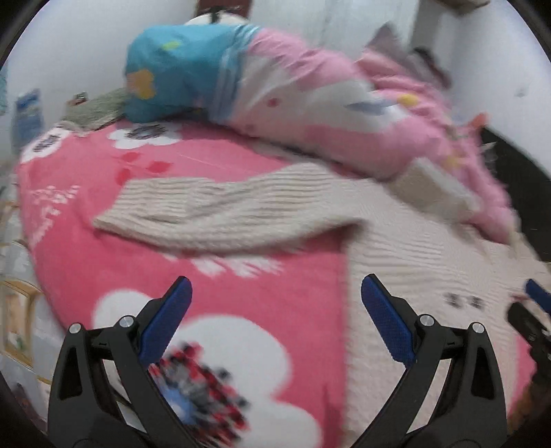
Q1. Depth to pixel (234, 193), please. In cm, please.
A1. 29.7 centimeters

Q2. Depth to pixel (435, 305), please. In cm, please.
A2. 21.5 centimeters

Q3. Depth to pixel (128, 155), please. In cm, please.
A3. 37.3 centimeters

Q4. Depth to pixel (423, 114), please. In cm, please.
A4. 44.8 centimeters

Q5. Depth to pixel (213, 219), please. In cm, please.
A5. 26.5 centimeters

Q6. Depth to pixel (179, 54), please. In cm, please.
A6. 37.3 centimeters

Q7. Pixel (339, 281) — depth (cm)?
A7. 25.1 centimeters

Q8. I want to know how far pixel (213, 219) is from pixel (234, 193). In cm, please.
A8. 5.3 centimeters

